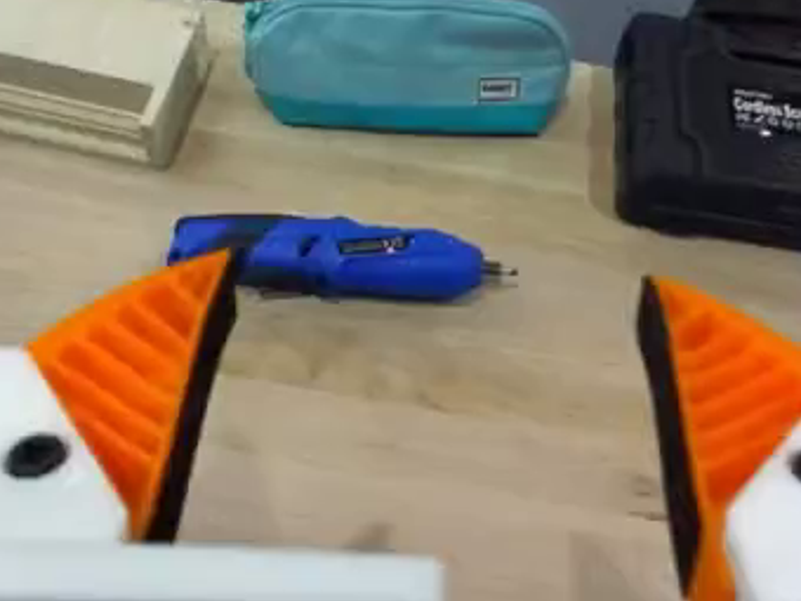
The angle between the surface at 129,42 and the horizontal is 2°.
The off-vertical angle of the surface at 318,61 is 25°.
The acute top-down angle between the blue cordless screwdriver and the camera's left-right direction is 4°.
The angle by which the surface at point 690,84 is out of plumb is 88°.
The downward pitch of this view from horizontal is 64°.
